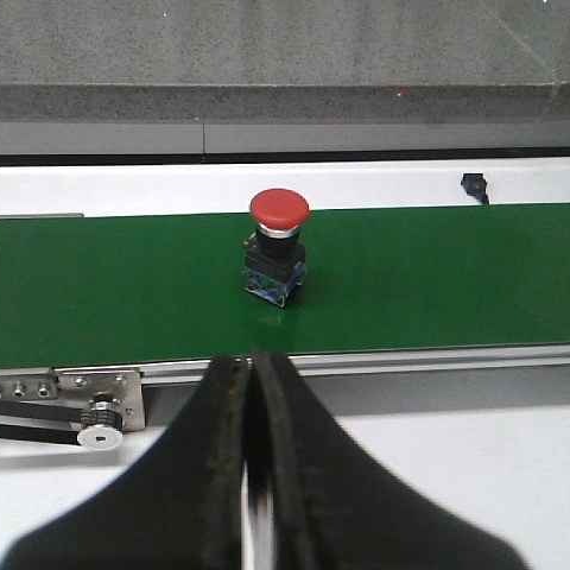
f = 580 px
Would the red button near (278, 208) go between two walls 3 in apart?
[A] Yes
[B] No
[A] Yes
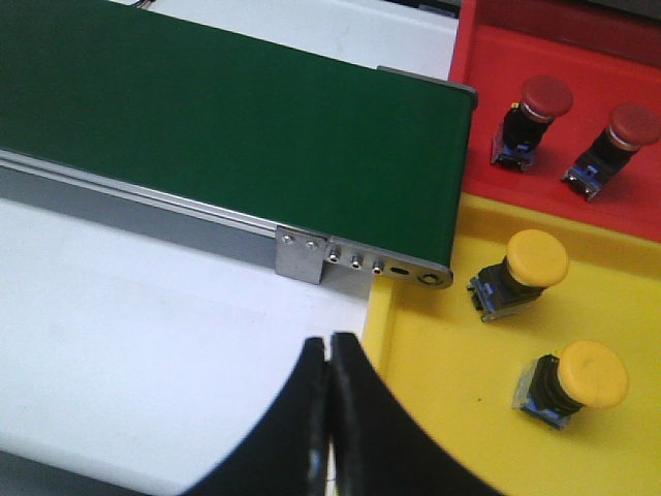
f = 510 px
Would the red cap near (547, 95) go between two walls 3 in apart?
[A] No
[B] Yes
[B] Yes
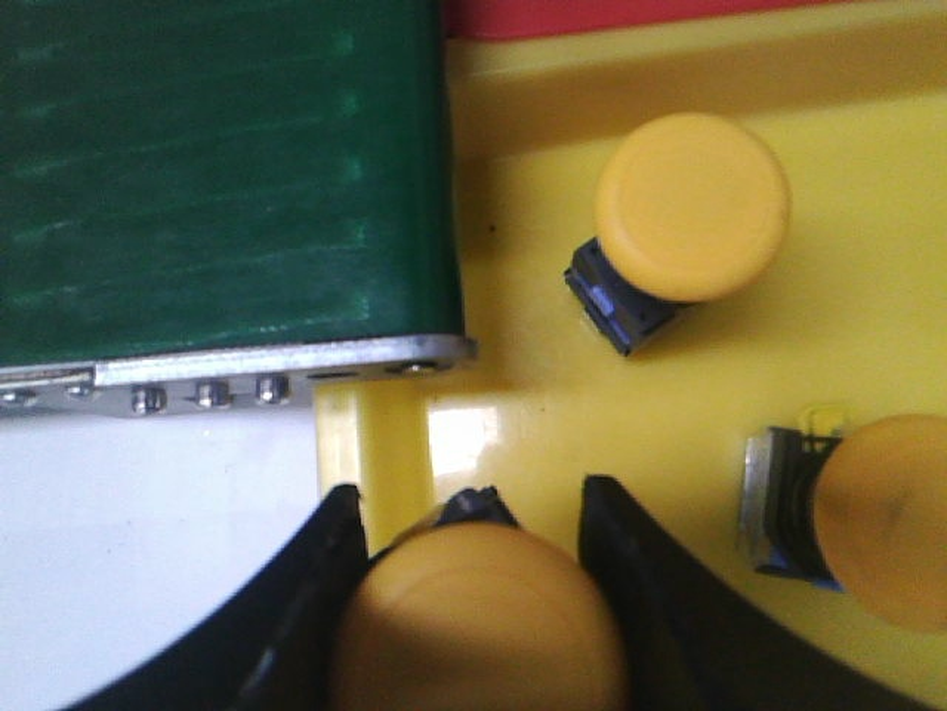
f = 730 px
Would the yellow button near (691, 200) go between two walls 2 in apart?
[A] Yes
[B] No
[A] Yes
